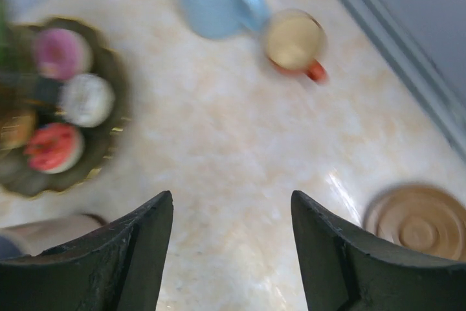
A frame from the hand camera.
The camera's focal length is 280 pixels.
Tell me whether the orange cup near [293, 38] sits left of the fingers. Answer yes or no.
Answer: No.
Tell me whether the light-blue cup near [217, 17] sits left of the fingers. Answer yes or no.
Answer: Yes.
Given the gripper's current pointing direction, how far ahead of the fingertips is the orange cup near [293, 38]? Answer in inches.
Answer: 8.4
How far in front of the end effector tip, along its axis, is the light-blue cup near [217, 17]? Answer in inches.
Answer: 10.2
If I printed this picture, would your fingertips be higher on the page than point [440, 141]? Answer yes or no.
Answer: No.
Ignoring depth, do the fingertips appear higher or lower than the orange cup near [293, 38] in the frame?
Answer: Lower.
